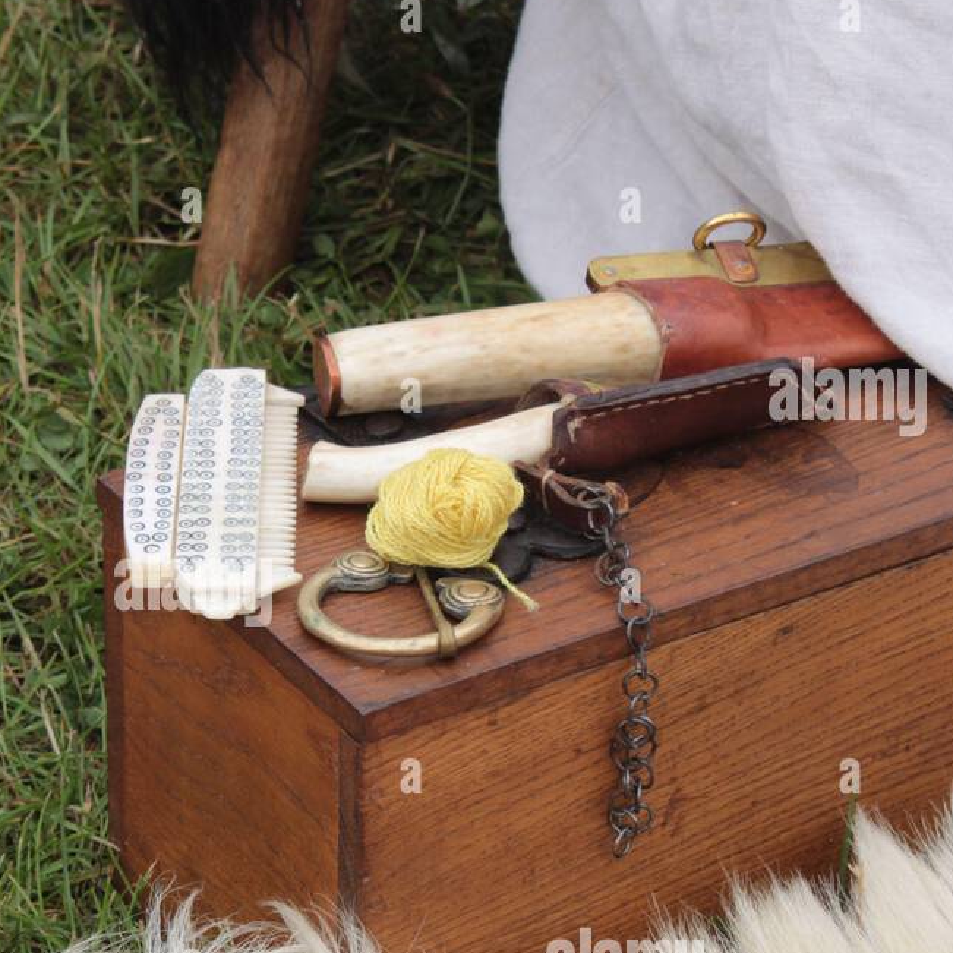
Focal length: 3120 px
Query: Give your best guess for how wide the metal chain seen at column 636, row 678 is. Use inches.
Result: 0.4 inches.
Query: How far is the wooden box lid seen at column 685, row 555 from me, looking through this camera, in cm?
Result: 106.0 centimetres.
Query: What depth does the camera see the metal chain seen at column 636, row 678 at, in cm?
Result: 103.6 centimetres.
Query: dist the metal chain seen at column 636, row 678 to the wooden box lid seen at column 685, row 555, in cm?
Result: 5.2 centimetres.
